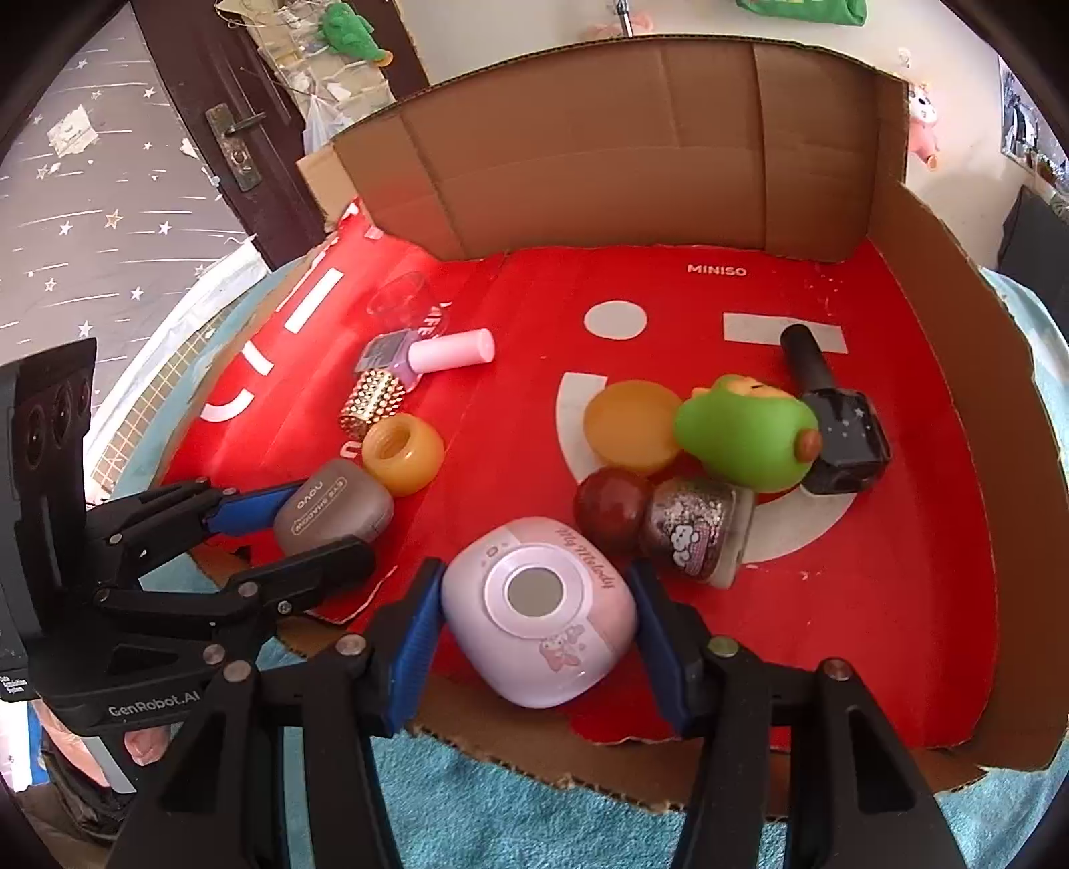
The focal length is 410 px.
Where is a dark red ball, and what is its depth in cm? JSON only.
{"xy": [610, 505], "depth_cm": 12.1}
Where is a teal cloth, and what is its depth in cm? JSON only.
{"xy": [458, 813], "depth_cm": 9.8}
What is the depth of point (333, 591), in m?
0.124
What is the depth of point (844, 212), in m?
0.150
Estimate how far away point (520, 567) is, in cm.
10.1
